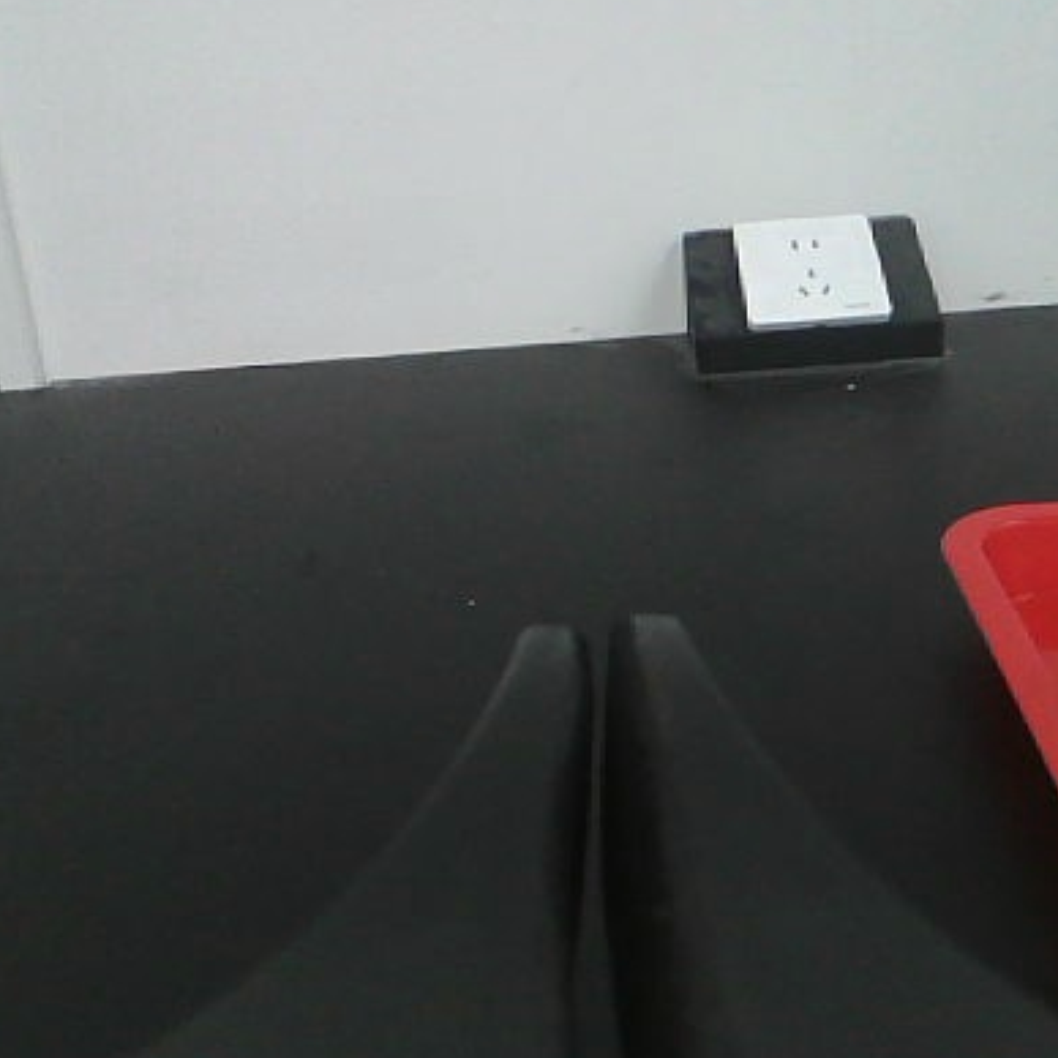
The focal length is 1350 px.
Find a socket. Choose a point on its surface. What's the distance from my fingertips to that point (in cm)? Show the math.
Where the fingertips would meet: at (607, 715), depth ~ 12.0 cm
Socket: at (808, 271), depth ~ 82.9 cm
Forward = object depth - fingertip depth = 82.9 - 12.0 = 70.9 cm
Right of the fingertips ~ 12.5 cm
Down from the fingertips ~ -9.6 cm
Straight-line distance = sqrt(forward**2 + right**2 + down**2) = sqrt(70.9**2 + 12.5**2 + (-9.6)**2) = 72.6 cm
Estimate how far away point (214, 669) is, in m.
0.529
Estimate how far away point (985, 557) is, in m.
0.507
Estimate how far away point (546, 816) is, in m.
0.085
